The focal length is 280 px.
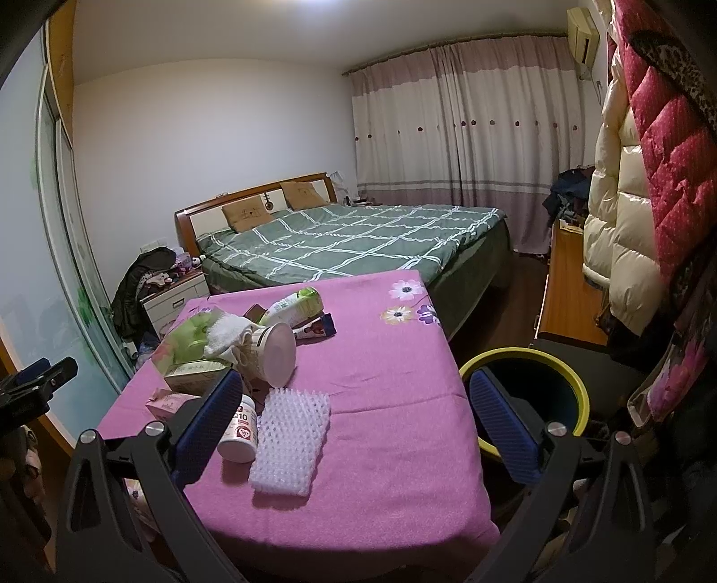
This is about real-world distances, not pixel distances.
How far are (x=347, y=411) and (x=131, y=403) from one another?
409 mm

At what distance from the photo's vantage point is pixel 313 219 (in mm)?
2546

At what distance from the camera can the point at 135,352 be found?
1.584 metres

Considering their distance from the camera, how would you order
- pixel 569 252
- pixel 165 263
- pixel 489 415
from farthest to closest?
pixel 165 263 → pixel 569 252 → pixel 489 415

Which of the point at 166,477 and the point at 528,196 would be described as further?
the point at 528,196

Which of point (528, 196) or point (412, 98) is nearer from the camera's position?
point (528, 196)

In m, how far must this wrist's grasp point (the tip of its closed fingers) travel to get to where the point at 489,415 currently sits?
0.065

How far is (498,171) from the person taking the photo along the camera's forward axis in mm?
2460

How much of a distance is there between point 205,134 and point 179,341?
260.2 cm

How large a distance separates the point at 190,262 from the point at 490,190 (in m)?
3.050

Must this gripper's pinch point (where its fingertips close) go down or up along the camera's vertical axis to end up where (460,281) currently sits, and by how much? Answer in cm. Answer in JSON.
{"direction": "up", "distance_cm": 9.6}

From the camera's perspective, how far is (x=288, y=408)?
0.314 metres

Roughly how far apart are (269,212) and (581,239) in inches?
106.96

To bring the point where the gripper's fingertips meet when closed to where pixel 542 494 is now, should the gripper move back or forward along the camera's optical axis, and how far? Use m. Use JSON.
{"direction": "back", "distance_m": 0.087}

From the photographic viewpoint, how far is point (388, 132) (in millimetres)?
3078

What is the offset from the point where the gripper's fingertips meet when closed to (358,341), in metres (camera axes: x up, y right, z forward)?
(-0.043, 0.003, 0.324)

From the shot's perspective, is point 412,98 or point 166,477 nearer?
point 166,477

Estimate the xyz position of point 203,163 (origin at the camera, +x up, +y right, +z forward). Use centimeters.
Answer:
(123.1, -144.6, 210.4)

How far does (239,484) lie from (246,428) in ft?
0.226

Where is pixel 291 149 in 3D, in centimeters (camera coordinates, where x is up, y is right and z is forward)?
(165.7, -73.5, 279.6)

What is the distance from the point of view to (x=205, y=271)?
203.1cm

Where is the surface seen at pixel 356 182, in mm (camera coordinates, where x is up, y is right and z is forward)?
(1563, 13, 3658)

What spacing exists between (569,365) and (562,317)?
152 millimetres

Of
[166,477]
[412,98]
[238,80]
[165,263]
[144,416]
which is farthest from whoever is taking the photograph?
[412,98]

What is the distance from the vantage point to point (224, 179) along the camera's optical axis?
2310 mm

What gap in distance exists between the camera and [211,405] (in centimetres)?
8.8

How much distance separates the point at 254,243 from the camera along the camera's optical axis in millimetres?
2069
